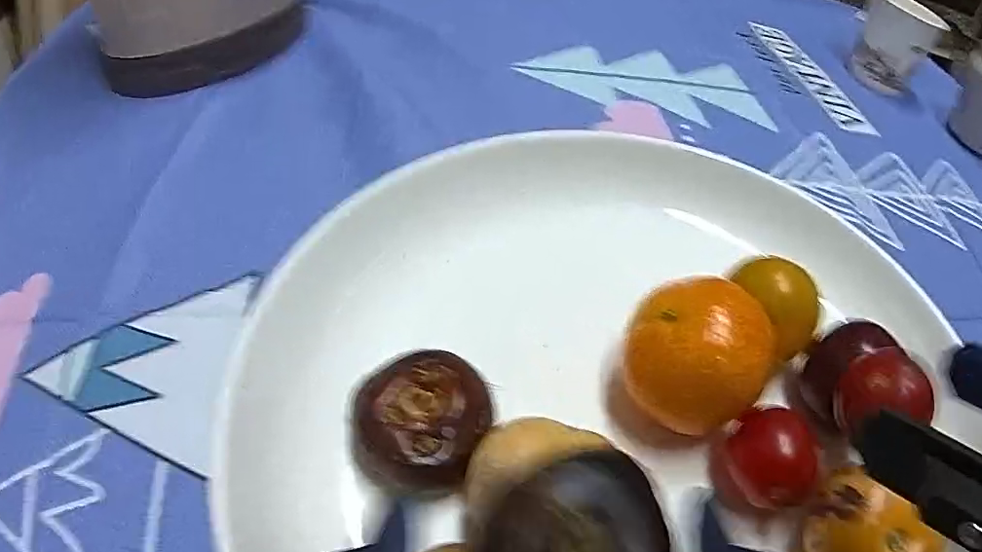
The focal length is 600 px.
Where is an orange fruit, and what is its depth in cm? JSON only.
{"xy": [700, 339], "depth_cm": 16.4}
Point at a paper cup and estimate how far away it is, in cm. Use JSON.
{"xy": [901, 31], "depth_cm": 37.5}
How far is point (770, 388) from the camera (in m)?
0.21
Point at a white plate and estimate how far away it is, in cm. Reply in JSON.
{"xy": [516, 251], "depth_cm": 22.6}
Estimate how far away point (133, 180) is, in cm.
24.5
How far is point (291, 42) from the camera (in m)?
0.34
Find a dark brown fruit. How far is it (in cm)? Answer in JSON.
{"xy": [419, 418], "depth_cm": 15.6}
